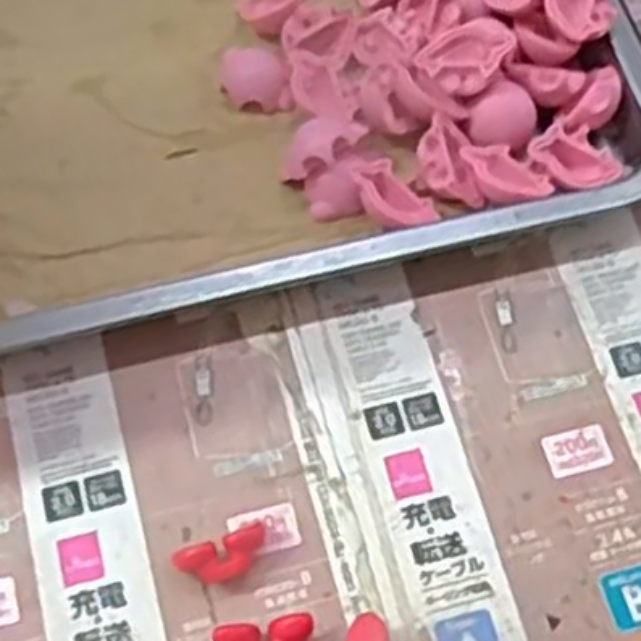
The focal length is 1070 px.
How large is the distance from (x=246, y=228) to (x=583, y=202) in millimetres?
130

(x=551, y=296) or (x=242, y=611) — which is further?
(x=551, y=296)

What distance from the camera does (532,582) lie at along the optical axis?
358mm

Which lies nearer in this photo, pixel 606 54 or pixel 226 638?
pixel 226 638

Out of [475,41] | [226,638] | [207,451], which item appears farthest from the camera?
[475,41]

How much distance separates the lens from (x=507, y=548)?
14.32 inches

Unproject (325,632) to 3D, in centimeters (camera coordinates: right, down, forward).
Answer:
(0.2, 10.4, 35.0)

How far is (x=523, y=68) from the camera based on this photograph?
429mm

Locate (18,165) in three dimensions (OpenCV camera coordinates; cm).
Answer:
(-11.8, -6.0, 43.3)

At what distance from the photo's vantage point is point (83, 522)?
14.54 inches

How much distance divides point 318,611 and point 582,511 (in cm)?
9.9

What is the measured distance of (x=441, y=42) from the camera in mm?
430

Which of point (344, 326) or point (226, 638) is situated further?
point (344, 326)

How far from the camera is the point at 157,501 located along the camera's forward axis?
372mm

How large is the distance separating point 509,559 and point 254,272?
5.41 inches

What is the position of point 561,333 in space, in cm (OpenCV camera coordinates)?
(9.1, 0.5, 40.1)

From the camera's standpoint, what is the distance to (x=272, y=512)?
36.9 cm

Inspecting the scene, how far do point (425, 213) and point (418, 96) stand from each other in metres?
0.048

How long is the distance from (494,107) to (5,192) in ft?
0.639

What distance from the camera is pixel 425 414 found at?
387 mm

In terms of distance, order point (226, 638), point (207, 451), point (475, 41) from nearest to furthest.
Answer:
point (226, 638), point (207, 451), point (475, 41)

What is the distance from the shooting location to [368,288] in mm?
410

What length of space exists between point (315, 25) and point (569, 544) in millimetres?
232
